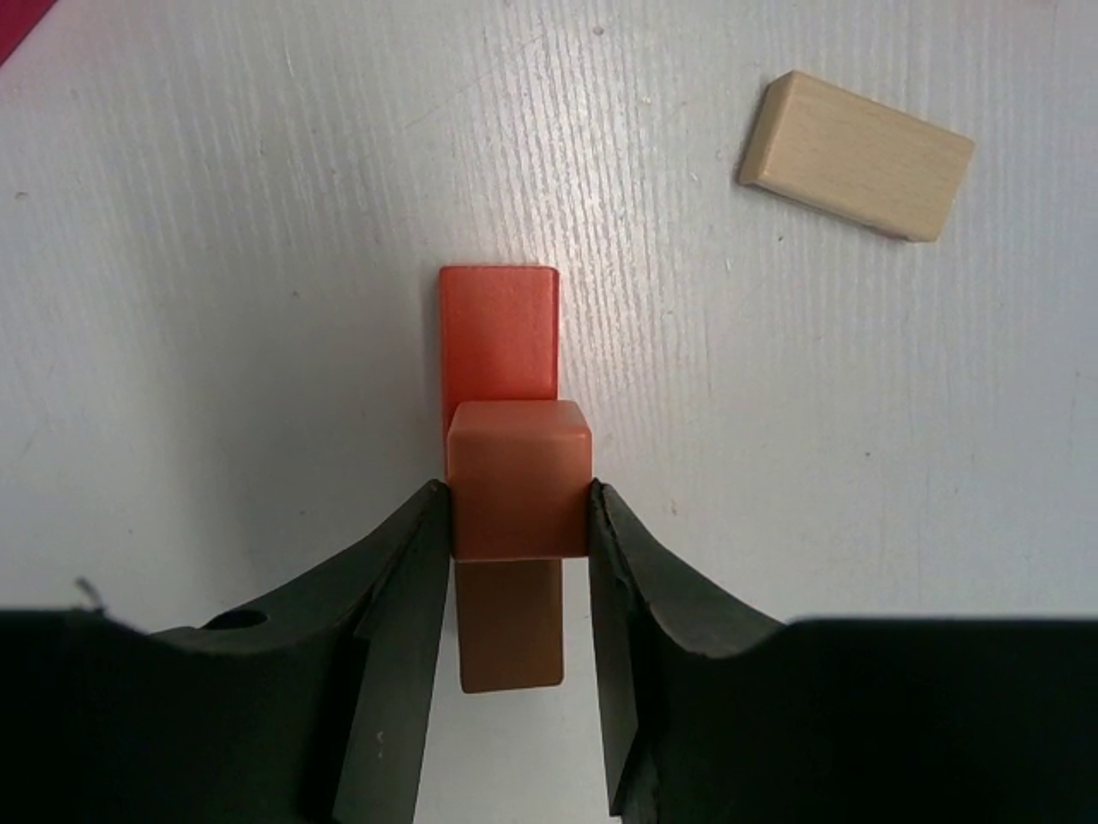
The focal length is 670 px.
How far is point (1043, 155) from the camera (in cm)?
20.5
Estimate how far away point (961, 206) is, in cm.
20.6
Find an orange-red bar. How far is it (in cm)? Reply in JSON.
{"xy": [498, 335], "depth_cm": 16.9}
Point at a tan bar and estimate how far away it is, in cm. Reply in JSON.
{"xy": [855, 155], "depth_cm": 18.5}
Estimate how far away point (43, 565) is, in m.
0.197
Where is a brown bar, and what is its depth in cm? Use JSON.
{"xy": [512, 627], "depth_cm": 18.9}
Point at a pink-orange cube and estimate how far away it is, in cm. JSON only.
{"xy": [518, 478], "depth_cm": 14.3}
